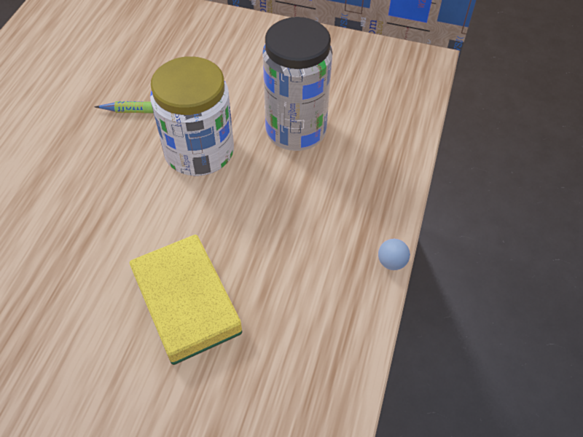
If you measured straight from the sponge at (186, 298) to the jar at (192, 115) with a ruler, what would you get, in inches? Just about 7.4 in.
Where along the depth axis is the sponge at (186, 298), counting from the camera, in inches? The sponge at (186, 298) sits about 24.0 in away.
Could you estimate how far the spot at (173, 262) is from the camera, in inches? The spot at (173, 262) sits about 24.9 in away.
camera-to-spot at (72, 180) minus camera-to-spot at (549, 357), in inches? I'd say -23.8 in.
